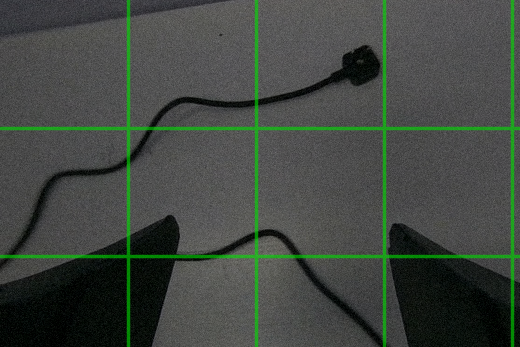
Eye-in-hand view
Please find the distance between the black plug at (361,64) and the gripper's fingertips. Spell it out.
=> Twenty-nine centimetres.
